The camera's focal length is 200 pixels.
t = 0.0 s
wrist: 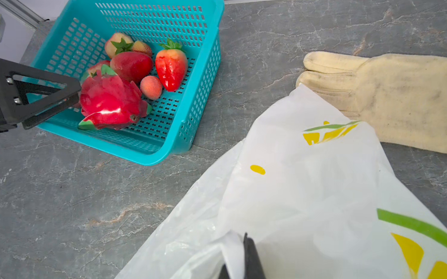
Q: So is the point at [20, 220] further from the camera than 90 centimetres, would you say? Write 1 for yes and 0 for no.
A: 0
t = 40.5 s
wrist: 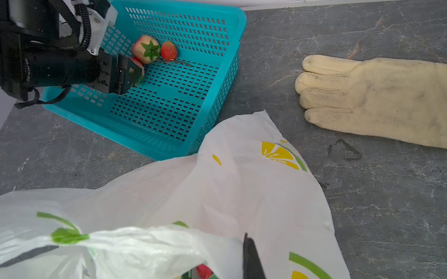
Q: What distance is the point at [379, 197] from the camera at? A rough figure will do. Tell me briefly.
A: 27 centimetres.
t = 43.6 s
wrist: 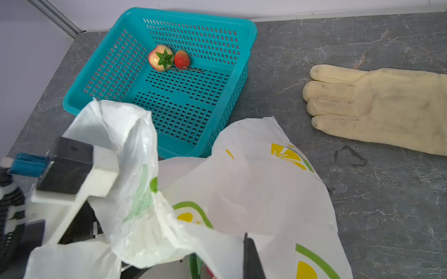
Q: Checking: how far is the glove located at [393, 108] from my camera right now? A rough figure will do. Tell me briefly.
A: Estimated at 31 centimetres.
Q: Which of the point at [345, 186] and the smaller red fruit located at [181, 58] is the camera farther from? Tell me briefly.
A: I think the smaller red fruit located at [181, 58].
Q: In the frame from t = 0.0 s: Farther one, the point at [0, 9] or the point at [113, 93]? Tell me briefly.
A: The point at [0, 9] lies farther out.
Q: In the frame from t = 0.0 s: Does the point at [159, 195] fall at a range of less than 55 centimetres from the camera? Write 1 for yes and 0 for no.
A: 1
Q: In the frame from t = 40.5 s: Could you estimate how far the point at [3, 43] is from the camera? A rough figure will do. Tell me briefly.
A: About 24 centimetres from the camera.
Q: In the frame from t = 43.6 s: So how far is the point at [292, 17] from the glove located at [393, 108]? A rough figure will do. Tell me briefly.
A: Roughly 29 centimetres in a straight line.
